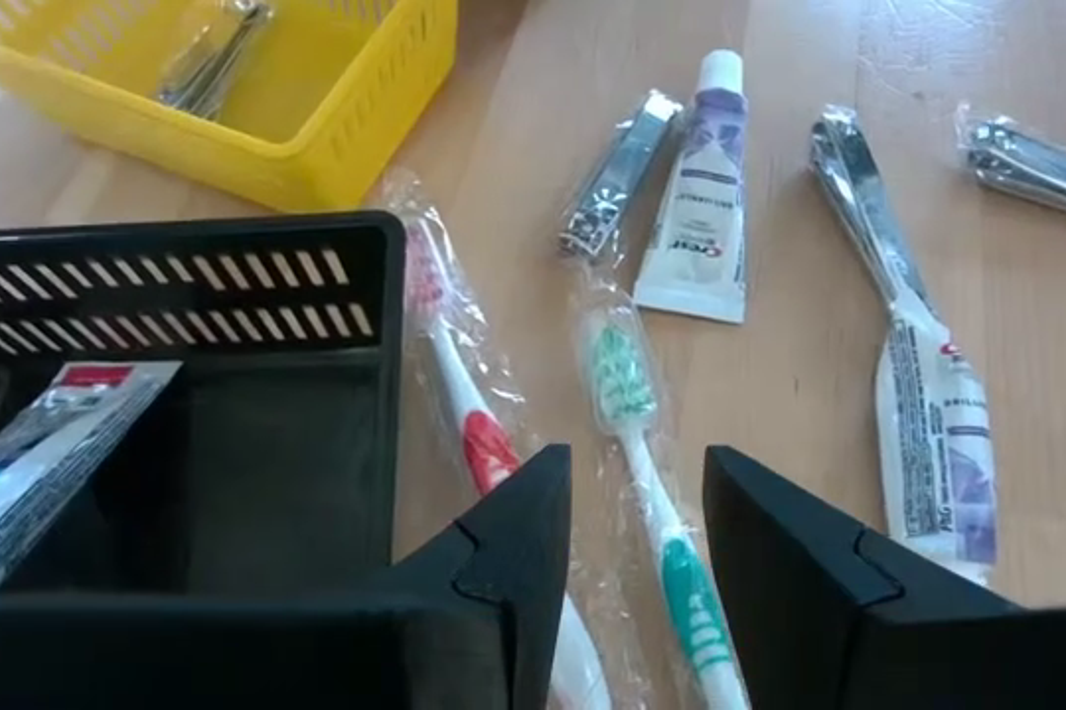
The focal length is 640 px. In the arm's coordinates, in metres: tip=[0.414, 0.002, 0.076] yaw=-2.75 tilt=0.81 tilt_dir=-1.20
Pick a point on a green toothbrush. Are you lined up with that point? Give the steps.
Green toothbrush: pixel (624, 385)
Where the gripper would land if it went straight down: (607, 554)
Gap right in the image ≈ 0.006 m
Gap up in the image ≈ 0.045 m
Image right, in the arm's axes = (cos(yaw), sin(yaw)) = (cos(-2.75), sin(-2.75)) = (-0.924, -0.382)
Image up, in the arm's axes = (-sin(yaw), cos(yaw)) = (0.382, -0.924)
Move = gap right · image right + gap up · image up = 0.006 · (-0.924, -0.382) + 0.045 · (0.382, -0.924) = (0.012, -0.044) m
Goal = tip + move = (0.414, 0.002) + (0.012, -0.044) = (0.426, -0.042) m
Length of the move = √(0.012² + (-0.044)²) = 0.046 m
Lined up (within 0.02 m)? 0.046 ≥ 0.02, so no
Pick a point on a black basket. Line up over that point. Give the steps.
Black basket: pixel (176, 373)
Where the gripper would land if it went straight down: (607, 554)
Gap right in the image ≈ -0.134 m
Gap up in the image ≈ 0.053 m
Image right, in the arm's axes = (cos(yaw), sin(yaw)) = (cos(-2.75), sin(-2.75)) = (-0.924, -0.382)
Image up, in the arm's axes = (-sin(yaw), cos(yaw)) = (0.382, -0.924)
Move = gap right · image right + gap up · image up = -0.134 · (-0.924, -0.382) + 0.053 · (0.382, -0.924) = (0.144, 0.002) m
Goal = tip + move = (0.414, 0.002) + (0.144, 0.002) = (0.558, 0.004) m
Length of the move = √(0.144² + 0.002²) = 0.144 m
Lined up before moving (within 0.02 m)? 0.144 ≥ 0.02, so no
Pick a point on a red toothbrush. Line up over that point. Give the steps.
Red toothbrush: pixel (456, 357)
Where the gripper would land if it went straight down: (607, 554)
Gap right in the image ≈ -0.046 m
Gap up in the image ≈ 0.059 m
Image right, in the arm's axes = (cos(yaw), sin(yaw)) = (cos(-2.75), sin(-2.75)) = (-0.924, -0.382)
Image up, in the arm's axes = (-sin(yaw), cos(yaw)) = (0.382, -0.924)
Move = gap right · image right + gap up · image up = -0.046 · (-0.924, -0.382) + 0.059 · (0.382, -0.924) = (0.065, -0.037) m
Goal = tip + move = (0.414, 0.002) + (0.065, -0.037) = (0.479, -0.035) m
Length of the move = √(0.065² + (-0.037)²) = 0.075 m
Lined up before moving (within 0.02 m)? 0.075 ≥ 0.02, so no
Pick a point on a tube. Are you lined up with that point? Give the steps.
Tube: pixel (30, 476)
Where the gripper would land if it went straight down: (607, 554)
Gap right in the image ≈ -0.141 m
Gap up in the image ≈ 0.010 m
Image right, in the arm's axes = (cos(yaw), sin(yaw)) = (cos(-2.75), sin(-2.75)) = (-0.924, -0.382)
Image up, in the arm's axes = (-sin(yaw), cos(yaw)) = (0.382, -0.924)
Move = gap right · image right + gap up · image up = -0.141 · (-0.924, -0.382) + 0.010 · (0.382, -0.924) = (0.134, 0.045) m
Goal = tip + move = (0.414, 0.002) + (0.134, 0.045) = (0.548, 0.047) m
Length of the move = √(0.134² + 0.045²) = 0.141 m
Lined up (within 0.02 m)? 0.141 ≥ 0.02, so no
